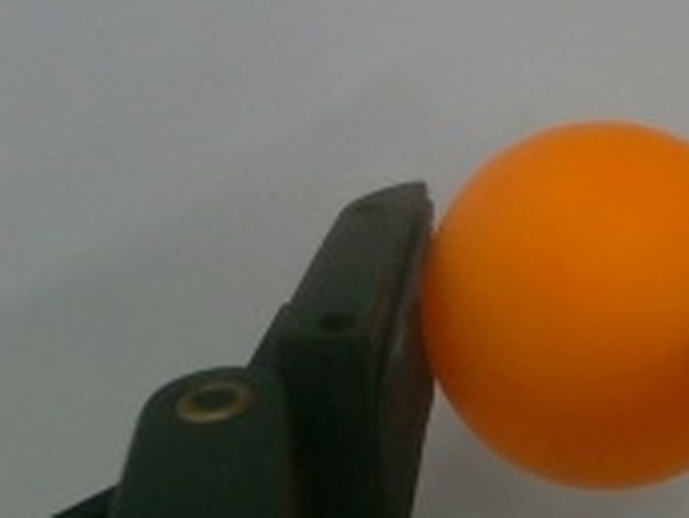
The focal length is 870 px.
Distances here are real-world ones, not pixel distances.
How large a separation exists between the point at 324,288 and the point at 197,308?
0.242ft

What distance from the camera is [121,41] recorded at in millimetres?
170

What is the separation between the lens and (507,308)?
7.2cm

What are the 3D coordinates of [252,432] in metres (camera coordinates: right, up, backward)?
(-0.006, -0.013, -0.068)

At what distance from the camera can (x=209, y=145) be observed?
0.16 meters

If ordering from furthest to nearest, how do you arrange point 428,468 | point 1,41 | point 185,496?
point 1,41, point 428,468, point 185,496

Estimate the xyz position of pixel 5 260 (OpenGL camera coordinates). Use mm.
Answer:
(-53, 0, -151)

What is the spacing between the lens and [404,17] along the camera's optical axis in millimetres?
179

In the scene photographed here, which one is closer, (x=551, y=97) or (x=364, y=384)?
(x=364, y=384)

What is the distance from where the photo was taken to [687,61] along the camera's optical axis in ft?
0.60

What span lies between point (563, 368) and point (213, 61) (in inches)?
4.66

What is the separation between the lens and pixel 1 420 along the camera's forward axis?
141 mm

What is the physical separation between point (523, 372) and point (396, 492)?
0.02 metres

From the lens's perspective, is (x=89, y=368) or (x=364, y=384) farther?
(x=89, y=368)

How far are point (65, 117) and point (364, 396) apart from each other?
10.9 centimetres

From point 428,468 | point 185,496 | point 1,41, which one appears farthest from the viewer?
point 1,41

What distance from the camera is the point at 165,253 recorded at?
6.05 inches

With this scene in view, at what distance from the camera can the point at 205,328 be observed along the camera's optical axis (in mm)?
149

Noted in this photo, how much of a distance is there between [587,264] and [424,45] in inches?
4.68

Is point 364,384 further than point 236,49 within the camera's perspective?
No

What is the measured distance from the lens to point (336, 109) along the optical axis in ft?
0.55

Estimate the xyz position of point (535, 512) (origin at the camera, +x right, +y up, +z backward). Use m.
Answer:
(0.031, -0.041, -0.140)
